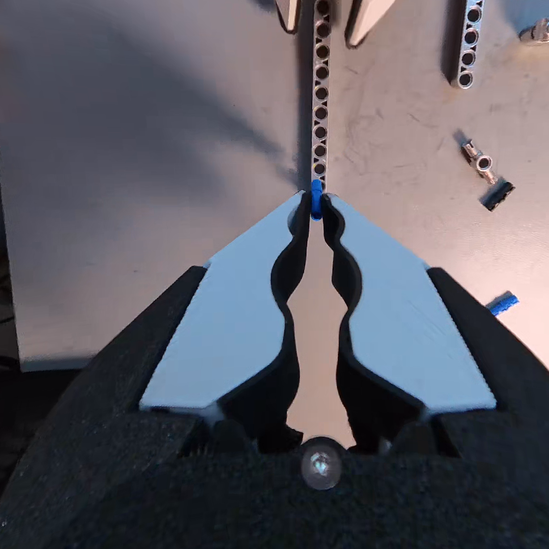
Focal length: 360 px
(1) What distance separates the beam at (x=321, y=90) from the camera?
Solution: 14.9 cm
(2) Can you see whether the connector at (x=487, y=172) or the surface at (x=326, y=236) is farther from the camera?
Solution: The connector at (x=487, y=172)
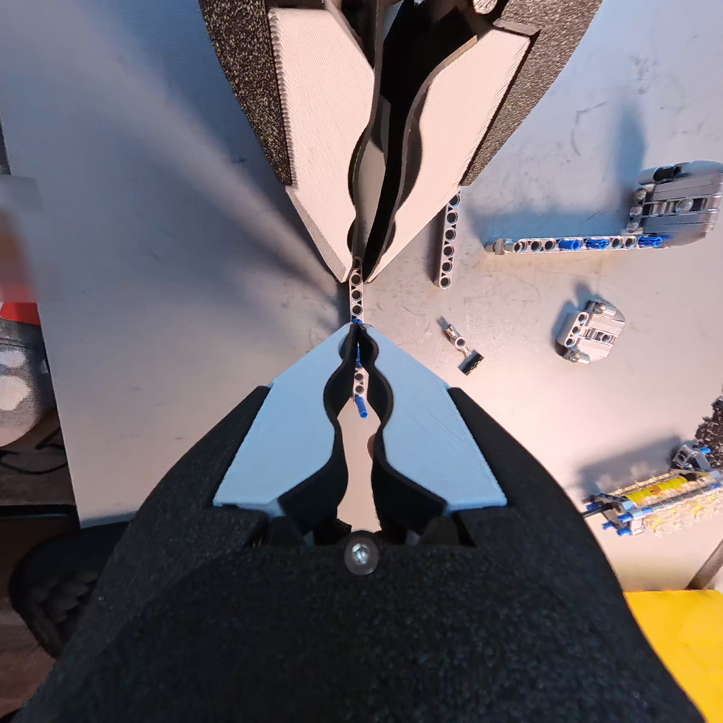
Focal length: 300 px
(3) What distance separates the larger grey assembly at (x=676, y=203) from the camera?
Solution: 15.4 cm
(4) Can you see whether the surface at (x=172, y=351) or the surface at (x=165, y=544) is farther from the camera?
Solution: The surface at (x=172, y=351)
